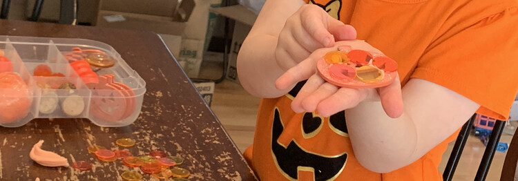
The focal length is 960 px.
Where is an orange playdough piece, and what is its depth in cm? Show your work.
Location: (47, 157)
Endpoints: (30, 150), (68, 166)
Apparent size = sqrt((68 - 30)^2 + (166 - 150)^2) = 41 px
True size: about 4.2 cm
Distance = focal length * true size / apparent size = 960 * 4.2 / 41 = 98.3 cm
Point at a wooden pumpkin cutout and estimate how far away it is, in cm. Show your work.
Location: (108, 101)
Endpoints: (101, 76), (114, 121)
Apparent size = sqrt((114 - 101)^2 + (121 - 76)^2) = 47 px
True size: about 5.3 cm
Distance = focal length * true size / apparent size = 960 * 5.3 / 47 = 108.3 cm
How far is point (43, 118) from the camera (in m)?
1.066
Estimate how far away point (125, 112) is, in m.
1.080
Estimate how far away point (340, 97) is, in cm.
82.8
